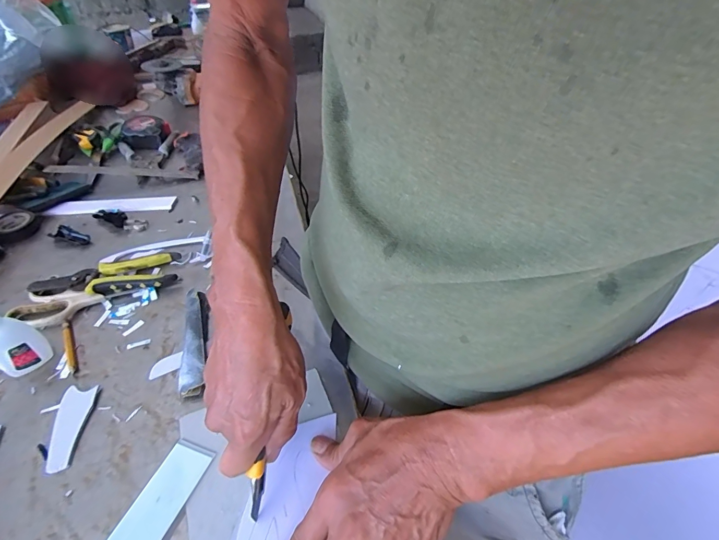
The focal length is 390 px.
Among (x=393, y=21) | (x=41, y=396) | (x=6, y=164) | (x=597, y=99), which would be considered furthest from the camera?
(x=6, y=164)

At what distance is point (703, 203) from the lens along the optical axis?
0.149 meters

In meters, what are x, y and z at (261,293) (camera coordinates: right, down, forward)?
(-0.070, 0.017, 0.277)

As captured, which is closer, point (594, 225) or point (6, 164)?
point (594, 225)

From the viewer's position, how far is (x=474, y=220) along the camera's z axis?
0.207 metres

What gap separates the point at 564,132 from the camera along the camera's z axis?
151mm

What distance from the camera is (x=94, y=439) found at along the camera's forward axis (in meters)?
0.360

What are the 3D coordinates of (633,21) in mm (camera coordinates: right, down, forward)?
(86, -78, 121)

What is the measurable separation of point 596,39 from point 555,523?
39.8 cm

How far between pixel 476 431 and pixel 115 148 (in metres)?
0.849

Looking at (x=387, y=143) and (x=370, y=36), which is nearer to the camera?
(x=370, y=36)

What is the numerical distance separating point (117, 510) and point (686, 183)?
0.431 meters

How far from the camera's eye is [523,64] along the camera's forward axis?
14.2cm

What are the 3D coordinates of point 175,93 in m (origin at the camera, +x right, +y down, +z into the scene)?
(-0.438, -0.420, 0.921)

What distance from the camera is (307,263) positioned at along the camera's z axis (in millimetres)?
390

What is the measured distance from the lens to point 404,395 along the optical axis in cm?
34.9

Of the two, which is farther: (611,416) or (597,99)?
(611,416)

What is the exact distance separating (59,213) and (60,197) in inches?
1.67

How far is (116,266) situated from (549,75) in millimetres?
543

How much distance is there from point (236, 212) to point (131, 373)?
0.248 m

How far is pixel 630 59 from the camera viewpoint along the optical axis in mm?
127

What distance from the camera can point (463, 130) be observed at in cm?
17.5

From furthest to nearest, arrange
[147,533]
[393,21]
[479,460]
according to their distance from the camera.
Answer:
[147,533]
[479,460]
[393,21]
